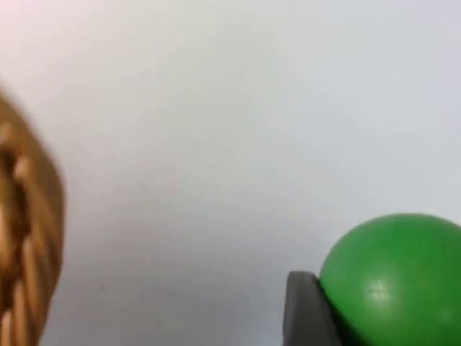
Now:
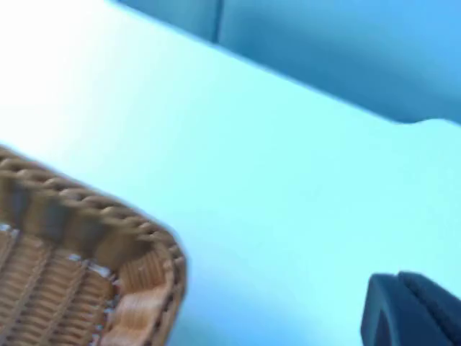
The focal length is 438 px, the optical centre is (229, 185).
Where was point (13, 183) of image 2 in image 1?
out of view
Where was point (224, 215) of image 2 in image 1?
[165, 36]
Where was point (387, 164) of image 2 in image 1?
out of view
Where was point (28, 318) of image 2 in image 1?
out of view
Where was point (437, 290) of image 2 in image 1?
on the gripper
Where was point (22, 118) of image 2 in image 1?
out of view
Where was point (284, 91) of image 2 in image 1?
out of view
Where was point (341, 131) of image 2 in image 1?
out of view
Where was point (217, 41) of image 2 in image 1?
out of view
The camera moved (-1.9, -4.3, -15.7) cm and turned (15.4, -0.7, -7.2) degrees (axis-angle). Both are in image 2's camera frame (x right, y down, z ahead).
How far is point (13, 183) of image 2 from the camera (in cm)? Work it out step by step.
Same point in image 1: out of view, so can't triangulate
Depth by eye: about 31.5 cm
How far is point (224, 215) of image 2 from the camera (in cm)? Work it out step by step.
Same point in image 1: (165, 36)
Lens distortion: small
Corrected for the turn = (165, 36) rotated by (-15.4, 0.7, 7.2) degrees = (185, 153)
Disparity in y = 153 - 215 = -62 px
Pixels from centre = 153 - 185 = -32 px
Depth = (focal length * move down - pixels from centre * move ahead) / disparity = (438 * (-4.3) - (-32) * (-15.7)) / (-62) = (-1883.4 - 502.4) / (-62) = -2385.8 / (-62) = 38.5 cm
